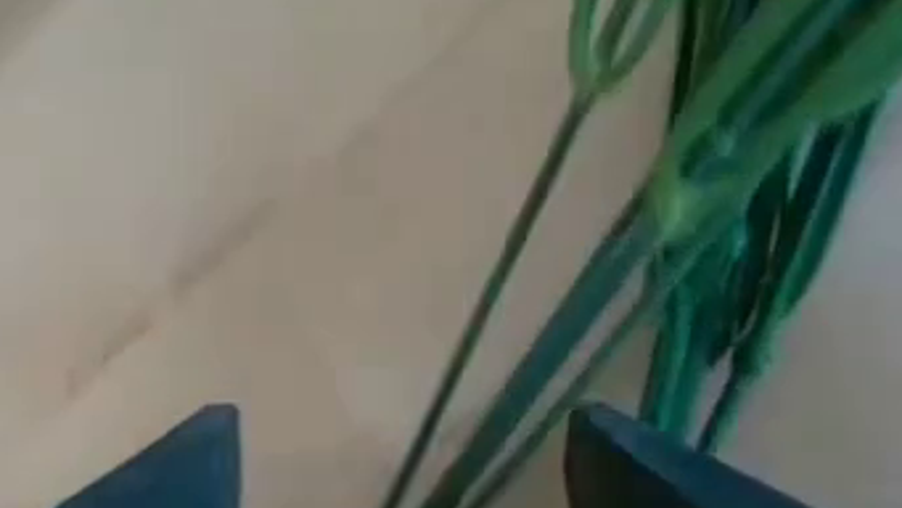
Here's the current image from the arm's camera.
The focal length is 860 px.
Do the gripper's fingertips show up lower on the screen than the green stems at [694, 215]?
Yes.
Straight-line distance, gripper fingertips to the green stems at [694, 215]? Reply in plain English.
It's 47 millimetres.
